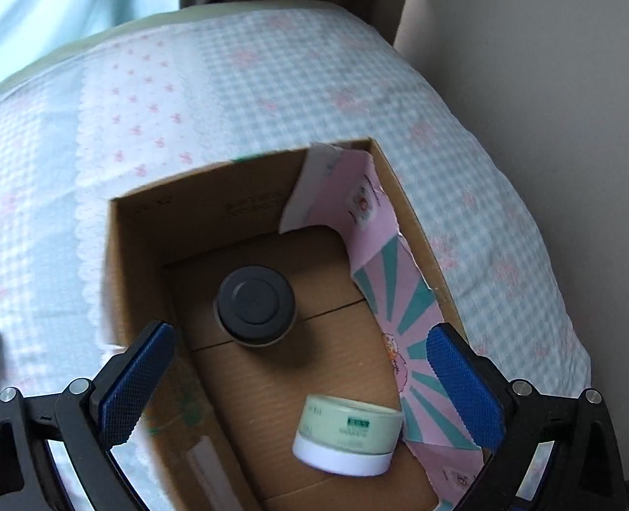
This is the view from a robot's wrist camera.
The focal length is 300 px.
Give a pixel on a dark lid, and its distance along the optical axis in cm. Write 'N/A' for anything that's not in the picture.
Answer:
[255, 310], 18.6 cm
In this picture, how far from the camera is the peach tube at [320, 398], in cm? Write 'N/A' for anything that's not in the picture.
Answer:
N/A
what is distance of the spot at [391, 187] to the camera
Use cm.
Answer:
18.4 cm.
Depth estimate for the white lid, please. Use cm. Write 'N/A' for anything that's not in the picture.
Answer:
15.6 cm.
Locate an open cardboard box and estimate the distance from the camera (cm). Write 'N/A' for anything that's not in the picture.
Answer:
[140, 242], 17.2 cm
